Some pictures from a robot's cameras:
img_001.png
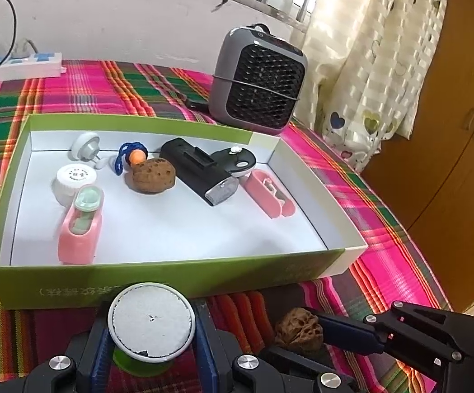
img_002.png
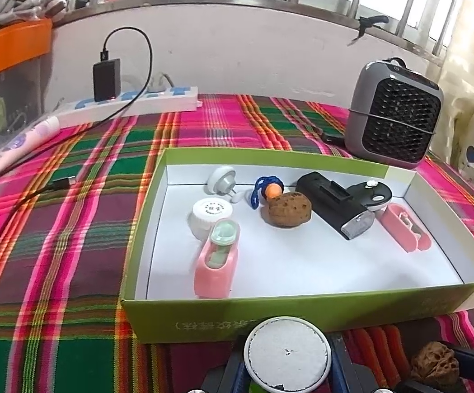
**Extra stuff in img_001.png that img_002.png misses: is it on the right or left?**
Right

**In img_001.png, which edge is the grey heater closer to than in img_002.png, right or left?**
Left

